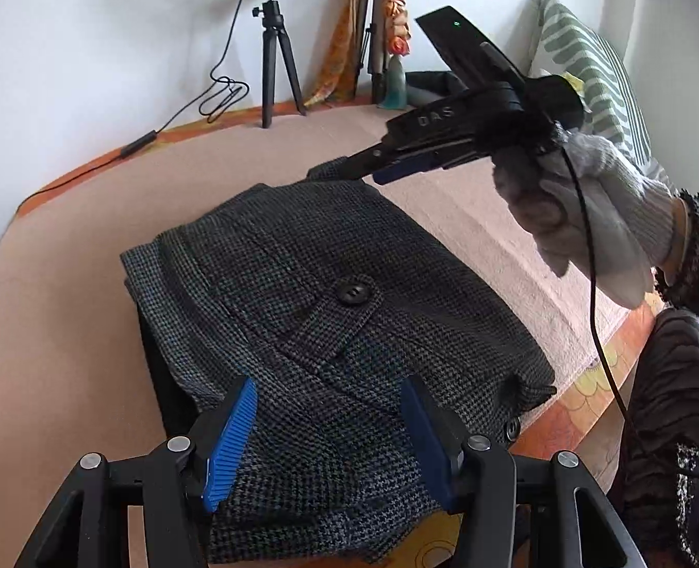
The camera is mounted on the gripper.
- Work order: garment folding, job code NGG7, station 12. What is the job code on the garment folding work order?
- The job code is NGG7.
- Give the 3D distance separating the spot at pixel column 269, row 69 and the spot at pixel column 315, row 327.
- 41.0 cm
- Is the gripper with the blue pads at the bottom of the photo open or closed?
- Open
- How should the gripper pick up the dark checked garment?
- Pinch a fold of the fabric gently
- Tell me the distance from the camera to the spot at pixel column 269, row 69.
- 37.5 cm
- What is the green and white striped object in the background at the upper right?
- A pillow
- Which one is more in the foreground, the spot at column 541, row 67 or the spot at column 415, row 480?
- the spot at column 415, row 480
